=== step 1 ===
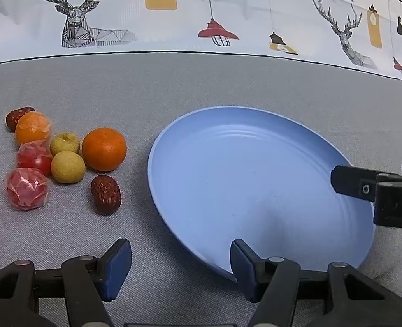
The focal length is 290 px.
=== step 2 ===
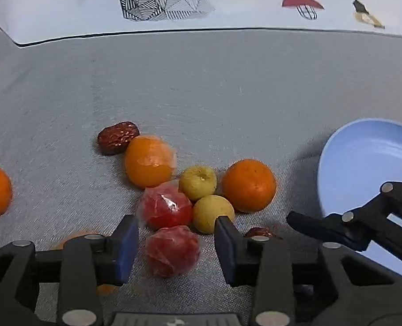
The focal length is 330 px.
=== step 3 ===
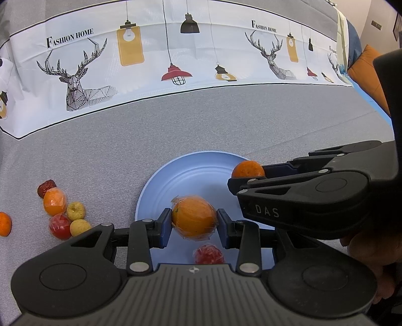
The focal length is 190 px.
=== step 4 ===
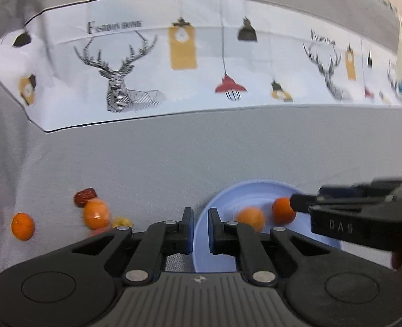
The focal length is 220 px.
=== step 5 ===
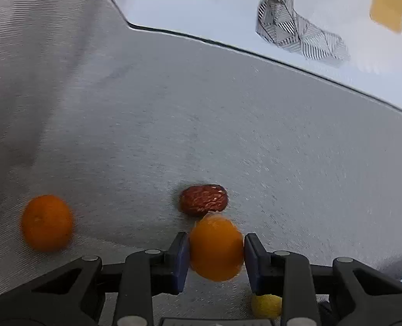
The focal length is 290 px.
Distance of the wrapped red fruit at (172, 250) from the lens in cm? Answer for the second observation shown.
The depth of the wrapped red fruit at (172, 250) is 18.3 cm.
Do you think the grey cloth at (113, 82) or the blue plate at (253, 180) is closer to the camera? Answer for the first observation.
The grey cloth at (113, 82) and the blue plate at (253, 180) differ in depth, and the closer of them is the blue plate.
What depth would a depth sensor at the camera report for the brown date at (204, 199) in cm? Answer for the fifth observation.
Measured from the camera, the brown date at (204, 199) is 19.3 cm away.
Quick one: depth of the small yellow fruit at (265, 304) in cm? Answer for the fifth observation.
The small yellow fruit at (265, 304) is at a depth of 16.6 cm.
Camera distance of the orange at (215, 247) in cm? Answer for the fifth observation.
The orange at (215, 247) appears at a camera distance of 14.0 cm.
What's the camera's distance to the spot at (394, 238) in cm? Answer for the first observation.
In camera coordinates, the spot at (394, 238) has a depth of 23.9 cm.
